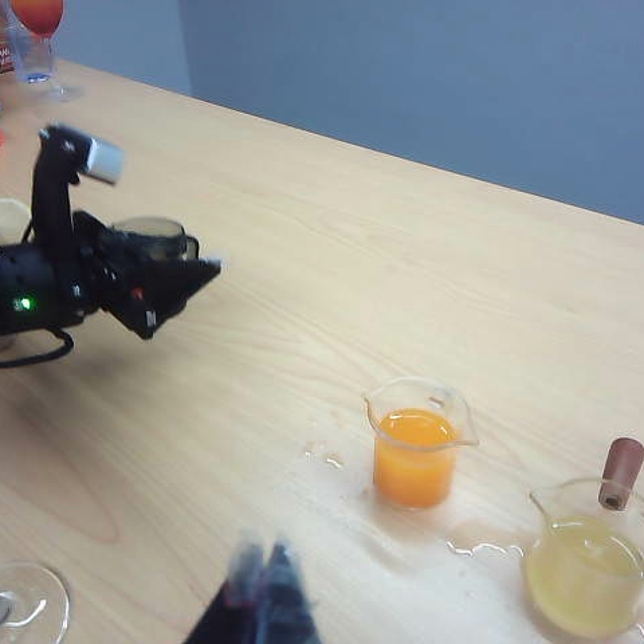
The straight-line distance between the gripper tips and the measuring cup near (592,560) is 11.2 in.
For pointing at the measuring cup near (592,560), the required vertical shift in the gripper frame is down.
